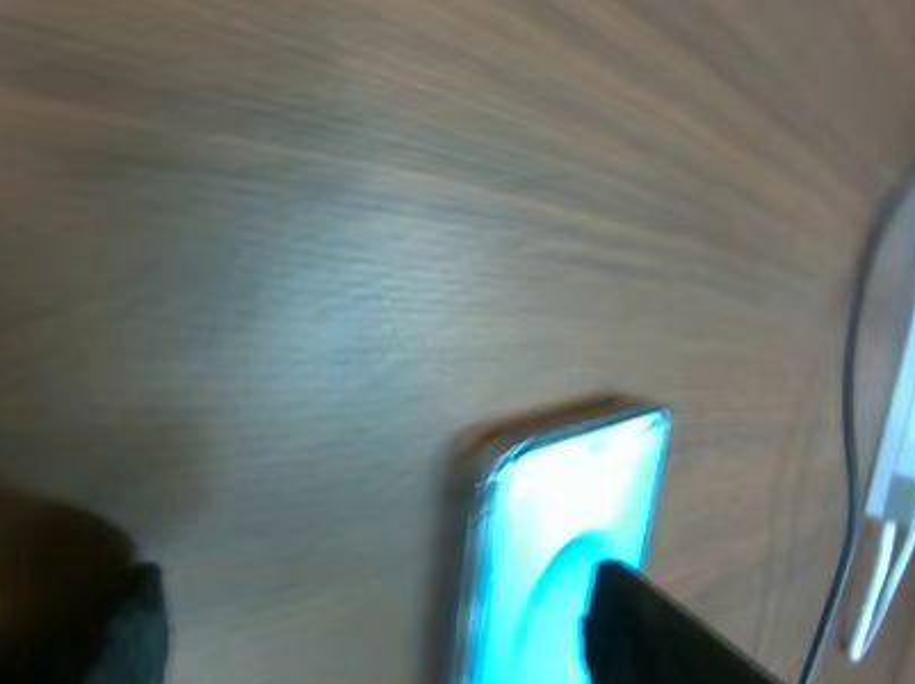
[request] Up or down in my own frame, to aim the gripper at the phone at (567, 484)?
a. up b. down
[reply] b.
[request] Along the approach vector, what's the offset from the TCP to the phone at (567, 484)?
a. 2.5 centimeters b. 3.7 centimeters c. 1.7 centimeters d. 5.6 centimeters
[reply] d.
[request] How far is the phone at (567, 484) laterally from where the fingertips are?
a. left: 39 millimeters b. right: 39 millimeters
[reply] b.
